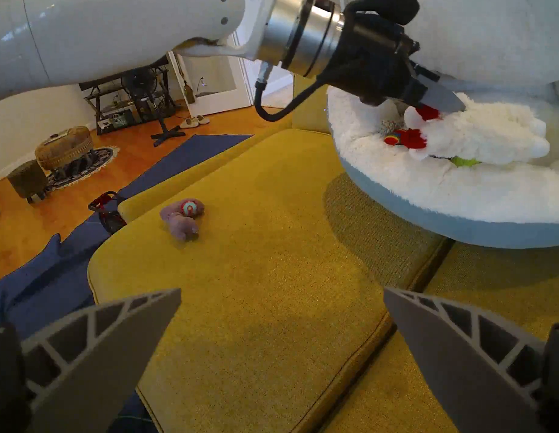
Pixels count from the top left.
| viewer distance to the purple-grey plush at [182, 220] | 536mm |
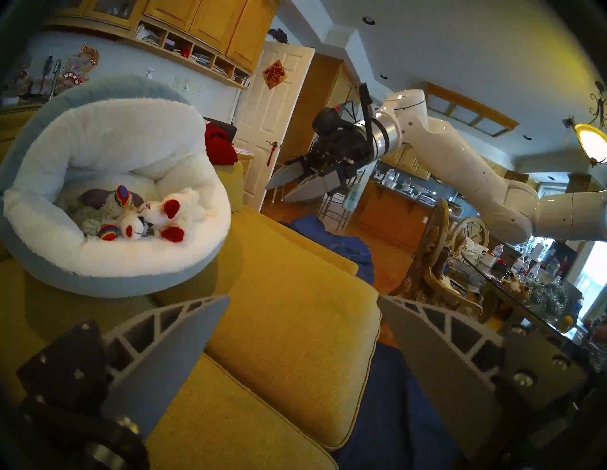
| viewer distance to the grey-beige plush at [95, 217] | 300mm |
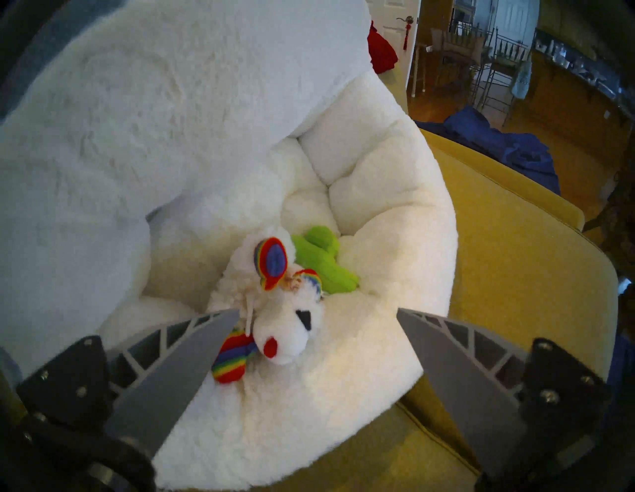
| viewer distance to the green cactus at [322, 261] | 237mm |
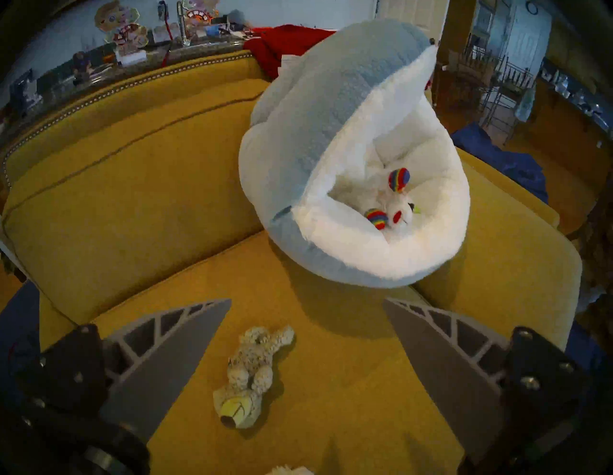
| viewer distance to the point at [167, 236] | 409mm |
